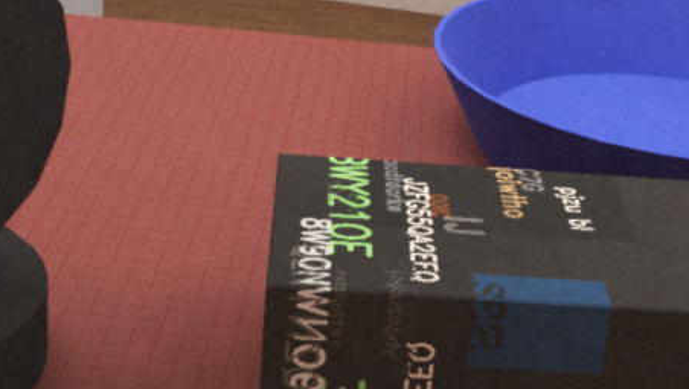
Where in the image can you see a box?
[531,319]

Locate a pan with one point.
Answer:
(683, 86)

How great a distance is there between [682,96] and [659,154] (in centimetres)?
19.0

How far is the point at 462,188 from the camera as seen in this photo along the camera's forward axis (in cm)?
53.9

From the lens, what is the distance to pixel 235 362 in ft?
1.757

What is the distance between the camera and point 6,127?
1.541 ft

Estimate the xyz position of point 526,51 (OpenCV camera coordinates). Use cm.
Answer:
(9.5, -7.4, 80.1)

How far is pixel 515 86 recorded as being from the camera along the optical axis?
79.1 centimetres

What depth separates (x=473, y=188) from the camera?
1.771ft

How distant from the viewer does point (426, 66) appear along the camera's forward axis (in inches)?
32.32

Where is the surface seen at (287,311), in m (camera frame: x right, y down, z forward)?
(-0.017, 0.035, 0.469)

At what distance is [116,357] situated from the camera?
533mm

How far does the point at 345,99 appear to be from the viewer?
0.768 m
